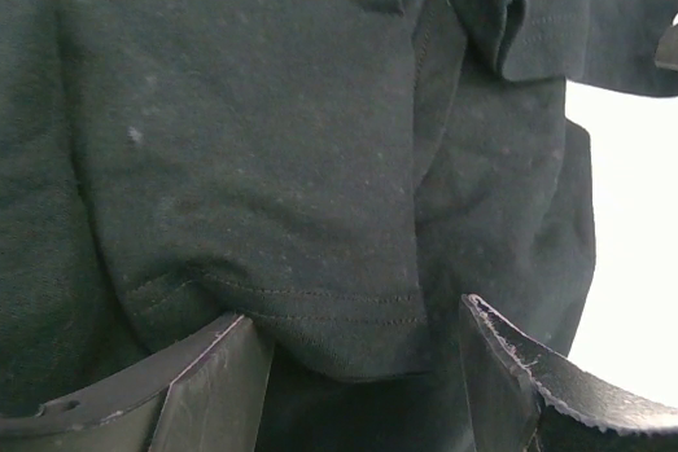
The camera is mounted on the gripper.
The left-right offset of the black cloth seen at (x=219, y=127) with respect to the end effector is 3 cm to the left.
